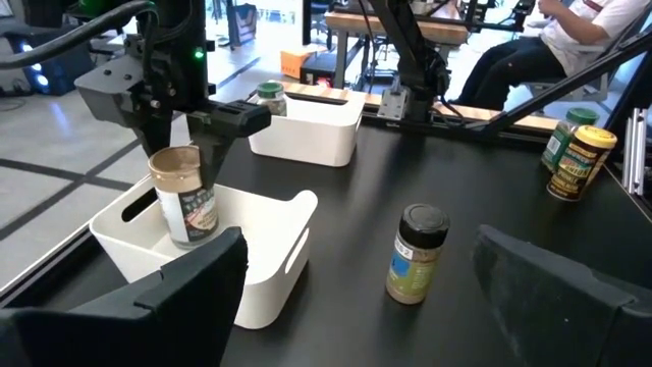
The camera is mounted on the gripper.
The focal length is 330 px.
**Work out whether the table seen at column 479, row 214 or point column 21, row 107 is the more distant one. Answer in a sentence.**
Point column 21, row 107 is deeper.

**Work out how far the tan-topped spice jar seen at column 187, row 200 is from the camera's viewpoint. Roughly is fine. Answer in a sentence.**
It's 35 centimetres away.

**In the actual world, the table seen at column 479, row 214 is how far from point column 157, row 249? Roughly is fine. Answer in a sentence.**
It's about 43 centimetres.

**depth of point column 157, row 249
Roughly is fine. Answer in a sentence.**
It's 38 centimetres away.

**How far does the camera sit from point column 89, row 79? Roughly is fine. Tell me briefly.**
About 27 centimetres from the camera.

